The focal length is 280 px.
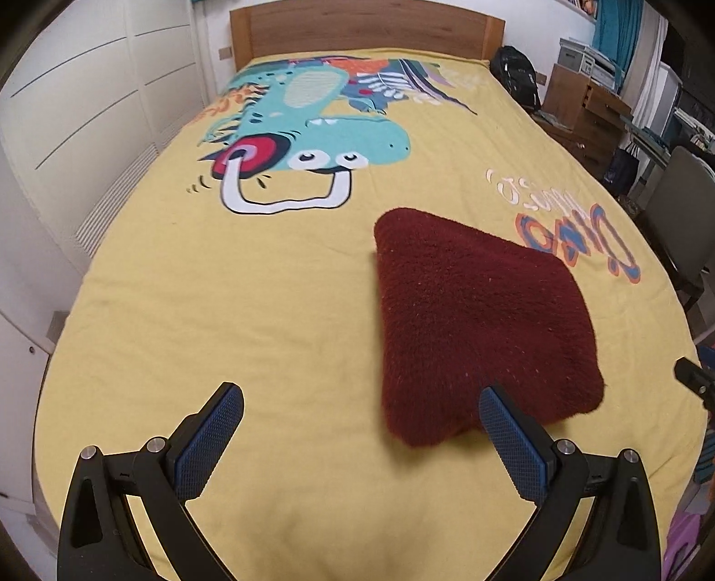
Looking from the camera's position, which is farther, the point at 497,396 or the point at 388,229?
the point at 388,229

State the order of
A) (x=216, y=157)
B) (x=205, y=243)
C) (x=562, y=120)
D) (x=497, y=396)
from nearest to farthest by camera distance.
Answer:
1. (x=497, y=396)
2. (x=205, y=243)
3. (x=216, y=157)
4. (x=562, y=120)

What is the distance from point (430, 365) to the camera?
8.80 inches

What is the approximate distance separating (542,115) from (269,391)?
6.615ft

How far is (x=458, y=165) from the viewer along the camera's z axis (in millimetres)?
524

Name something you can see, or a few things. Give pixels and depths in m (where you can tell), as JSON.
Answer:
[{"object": "wooden headboard", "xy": [366, 28]}, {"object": "yellow dinosaur bedspread", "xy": [265, 315], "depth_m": 0.318}, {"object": "folded maroon fleece garment", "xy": [475, 324], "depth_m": 0.236}]

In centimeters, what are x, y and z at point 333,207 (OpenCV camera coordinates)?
(-3.8, -13.1, 42.7)

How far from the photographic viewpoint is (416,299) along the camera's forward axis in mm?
251

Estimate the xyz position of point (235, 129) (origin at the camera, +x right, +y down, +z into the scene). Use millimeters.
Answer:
(-349, -465, 649)

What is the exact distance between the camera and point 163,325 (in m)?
0.306

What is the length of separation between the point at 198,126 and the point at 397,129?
679 mm

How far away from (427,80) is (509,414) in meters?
1.333

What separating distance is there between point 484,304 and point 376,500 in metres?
0.214

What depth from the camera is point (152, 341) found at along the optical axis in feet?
0.961

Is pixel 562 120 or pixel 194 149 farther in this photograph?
pixel 562 120

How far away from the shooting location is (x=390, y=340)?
0.782 feet

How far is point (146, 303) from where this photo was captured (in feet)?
1.067

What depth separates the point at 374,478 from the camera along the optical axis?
0.223 m
